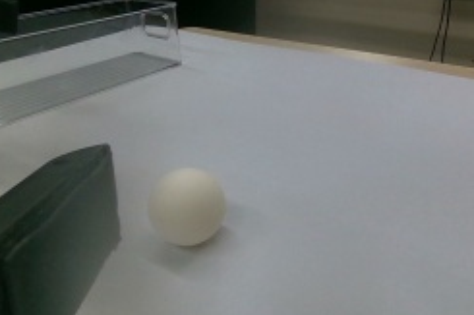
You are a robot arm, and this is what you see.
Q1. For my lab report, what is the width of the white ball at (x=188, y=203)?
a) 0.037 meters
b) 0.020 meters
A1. a) 0.037 meters

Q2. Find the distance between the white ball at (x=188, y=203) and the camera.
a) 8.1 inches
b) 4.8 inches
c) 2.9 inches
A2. a) 8.1 inches

